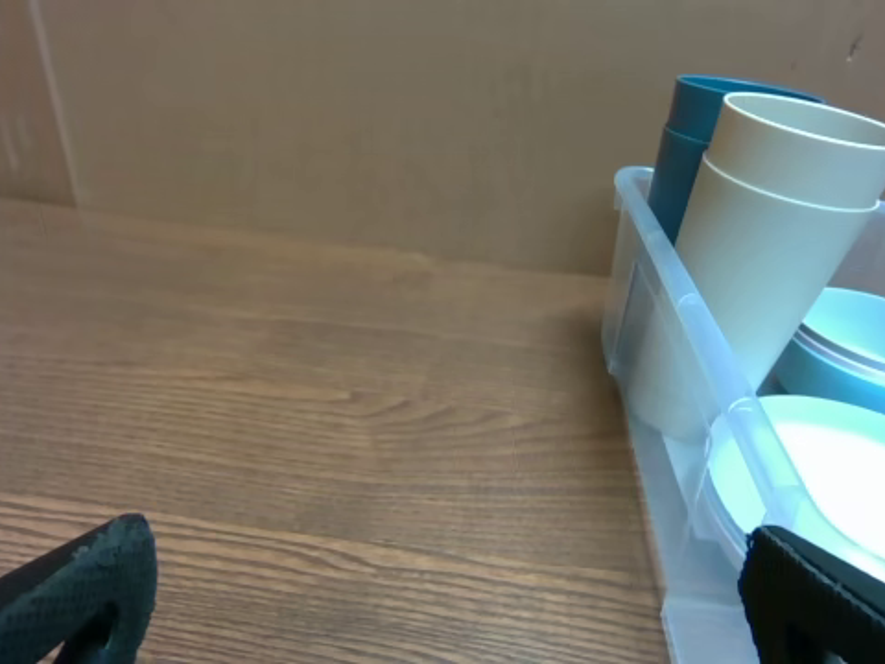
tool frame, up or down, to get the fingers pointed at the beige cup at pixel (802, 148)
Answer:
up
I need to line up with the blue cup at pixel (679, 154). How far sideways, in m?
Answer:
right: 0.146 m
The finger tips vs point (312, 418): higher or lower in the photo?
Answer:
lower
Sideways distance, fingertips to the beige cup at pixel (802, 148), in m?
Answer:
right: 0.160 m
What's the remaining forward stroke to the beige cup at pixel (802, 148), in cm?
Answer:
21.1 cm
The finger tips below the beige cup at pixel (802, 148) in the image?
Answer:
yes
